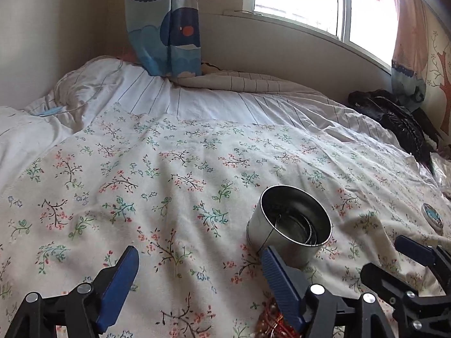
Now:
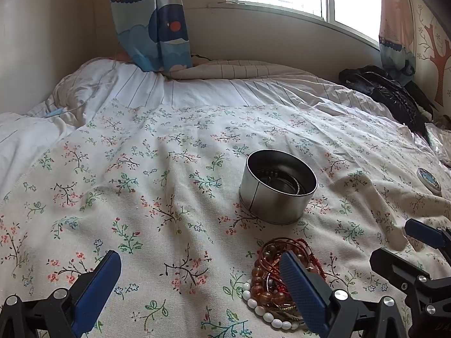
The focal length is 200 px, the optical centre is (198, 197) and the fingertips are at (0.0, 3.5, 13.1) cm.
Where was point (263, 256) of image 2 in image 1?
[269, 310]
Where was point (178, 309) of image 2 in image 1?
out of view
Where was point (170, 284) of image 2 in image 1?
[167, 335]
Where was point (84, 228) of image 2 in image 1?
[71, 262]
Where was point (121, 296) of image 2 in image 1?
out of view
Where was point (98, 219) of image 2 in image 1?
[88, 252]
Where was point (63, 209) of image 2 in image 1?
[50, 233]
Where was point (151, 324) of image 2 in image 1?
out of view
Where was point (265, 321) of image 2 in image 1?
out of view
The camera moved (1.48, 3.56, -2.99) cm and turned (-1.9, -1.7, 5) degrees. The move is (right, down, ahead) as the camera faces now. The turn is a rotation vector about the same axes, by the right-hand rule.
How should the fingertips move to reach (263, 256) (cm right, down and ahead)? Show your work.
In image 1: (269, 310)
Lens distortion: too large to triangulate
Depth ≈ 19.4 cm
Right of the camera ≈ 6.8 cm
Down from the camera ≈ 6.2 cm
From the fingertips = (right, down, depth) − fingertips = (6.8, 6.2, 19.4) − (0.0, 3.5, 13.1) = (6.8, 2.7, 6.3) cm
Between the fingers? no
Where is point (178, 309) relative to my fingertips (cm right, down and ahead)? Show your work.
In image 1: out of view, so can't triangulate
Depth ≈ 15.8 cm
Right of the camera ≈ -1.8 cm
Down from the camera ≈ 10.1 cm
From the fingertips = (right, down, depth) − fingertips = (-1.8, 10.1, 15.8) − (0.0, 3.5, 13.1) = (-1.8, 6.6, 2.7) cm
Between the fingers? no
